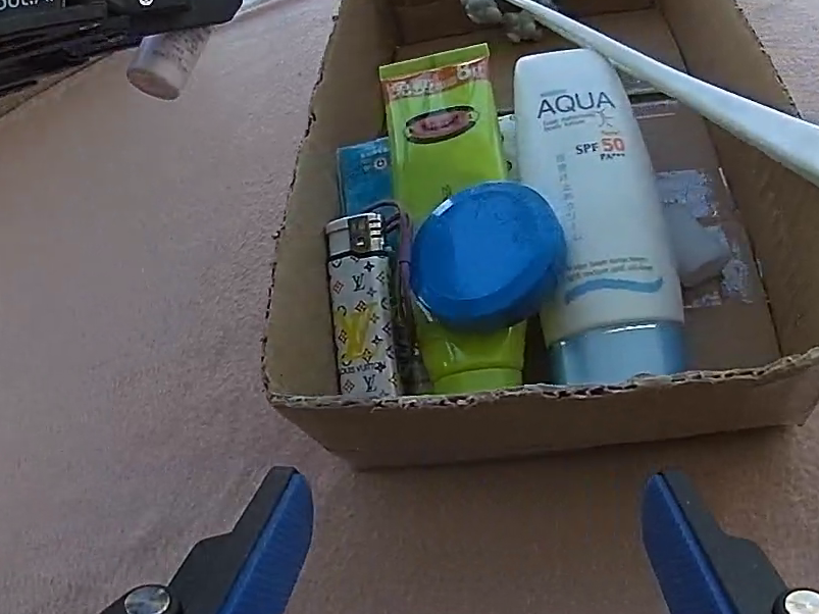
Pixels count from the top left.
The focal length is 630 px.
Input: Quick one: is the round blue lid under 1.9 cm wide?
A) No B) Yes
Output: A)
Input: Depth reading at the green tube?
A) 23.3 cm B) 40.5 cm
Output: A)
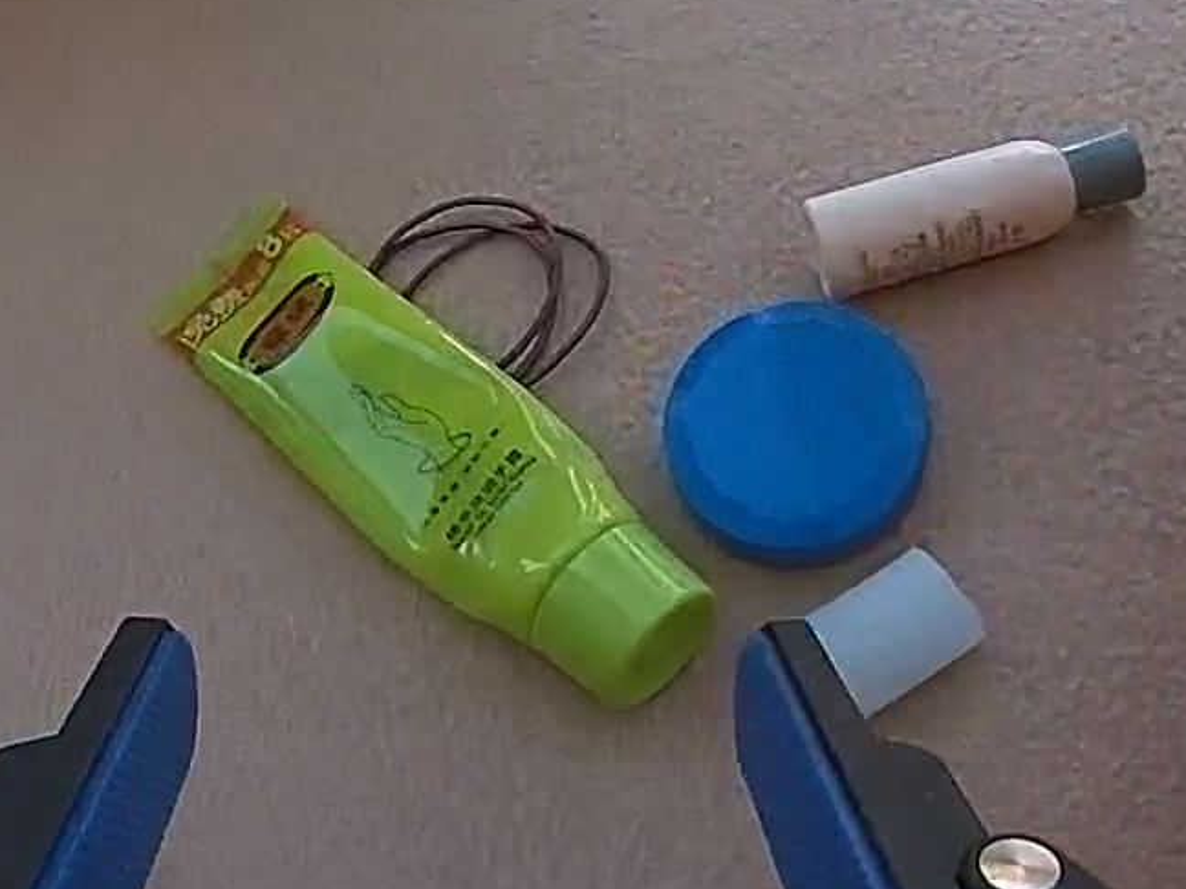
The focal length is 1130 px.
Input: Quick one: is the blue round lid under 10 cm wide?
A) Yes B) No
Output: A)
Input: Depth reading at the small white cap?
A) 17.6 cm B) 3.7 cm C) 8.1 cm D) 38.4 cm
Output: A)
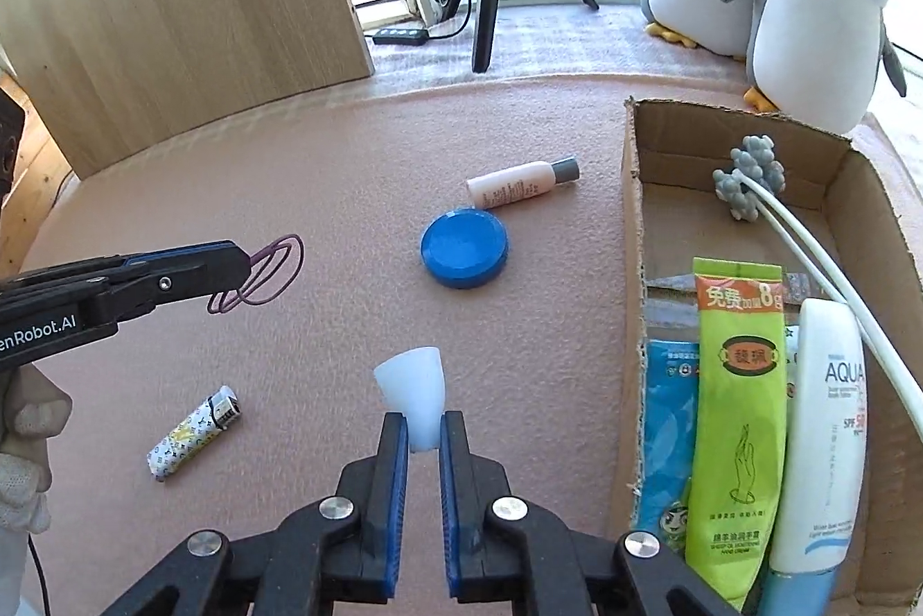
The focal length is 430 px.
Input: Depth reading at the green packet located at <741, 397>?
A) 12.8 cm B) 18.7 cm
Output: A)
